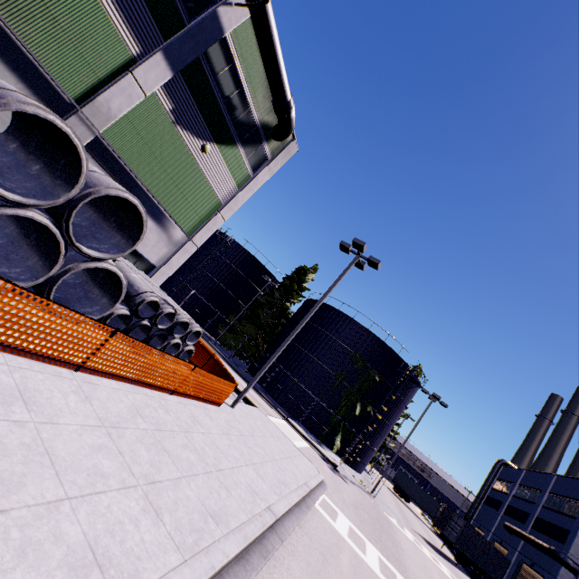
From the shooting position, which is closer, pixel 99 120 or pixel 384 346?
pixel 99 120

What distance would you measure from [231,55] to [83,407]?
53.5 feet

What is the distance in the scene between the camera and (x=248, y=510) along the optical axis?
630 cm

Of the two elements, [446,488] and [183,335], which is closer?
[183,335]

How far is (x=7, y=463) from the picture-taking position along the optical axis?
3201 mm

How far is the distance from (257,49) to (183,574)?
19510mm

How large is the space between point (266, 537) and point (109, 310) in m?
7.42

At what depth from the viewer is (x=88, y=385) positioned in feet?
18.9

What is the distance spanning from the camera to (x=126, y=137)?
1258cm

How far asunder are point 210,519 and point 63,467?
8.73 ft

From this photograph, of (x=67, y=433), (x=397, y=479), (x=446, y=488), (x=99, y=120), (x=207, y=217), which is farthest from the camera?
(x=446, y=488)

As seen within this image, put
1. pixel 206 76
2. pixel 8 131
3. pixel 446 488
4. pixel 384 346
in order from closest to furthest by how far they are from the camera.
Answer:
1. pixel 8 131
2. pixel 206 76
3. pixel 384 346
4. pixel 446 488

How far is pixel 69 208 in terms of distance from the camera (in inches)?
270

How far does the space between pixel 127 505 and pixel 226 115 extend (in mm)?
16889

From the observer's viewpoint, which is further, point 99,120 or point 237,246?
point 237,246

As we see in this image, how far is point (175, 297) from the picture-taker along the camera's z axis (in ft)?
129

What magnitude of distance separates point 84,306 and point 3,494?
7161 millimetres

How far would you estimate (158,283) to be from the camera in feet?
57.8

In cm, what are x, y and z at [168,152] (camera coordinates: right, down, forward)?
(-594, -674, 1424)

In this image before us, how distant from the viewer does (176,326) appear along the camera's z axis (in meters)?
13.1

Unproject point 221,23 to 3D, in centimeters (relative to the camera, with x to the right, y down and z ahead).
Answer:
(-303, -1179, 1285)

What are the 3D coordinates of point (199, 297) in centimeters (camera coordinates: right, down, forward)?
(-1231, 105, 3959)

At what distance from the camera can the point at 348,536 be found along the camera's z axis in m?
10.9
